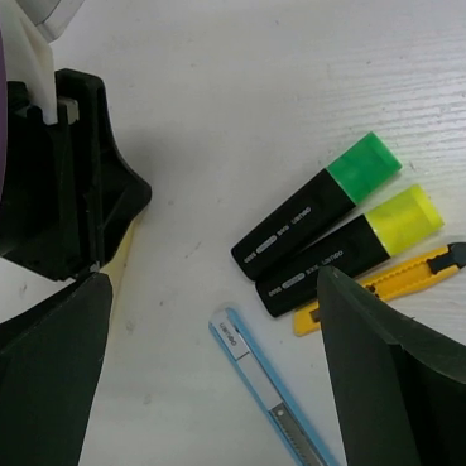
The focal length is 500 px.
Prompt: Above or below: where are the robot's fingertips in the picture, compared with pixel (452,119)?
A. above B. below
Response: B

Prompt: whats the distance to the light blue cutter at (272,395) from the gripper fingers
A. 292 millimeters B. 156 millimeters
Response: B

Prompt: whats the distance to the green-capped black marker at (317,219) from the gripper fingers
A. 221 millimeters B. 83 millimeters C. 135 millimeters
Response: C

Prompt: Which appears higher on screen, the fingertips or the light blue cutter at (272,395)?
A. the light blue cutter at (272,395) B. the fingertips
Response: B

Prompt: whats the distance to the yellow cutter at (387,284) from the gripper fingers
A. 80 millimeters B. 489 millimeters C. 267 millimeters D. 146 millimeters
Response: D

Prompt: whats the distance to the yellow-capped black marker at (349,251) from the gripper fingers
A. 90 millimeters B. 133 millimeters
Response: B

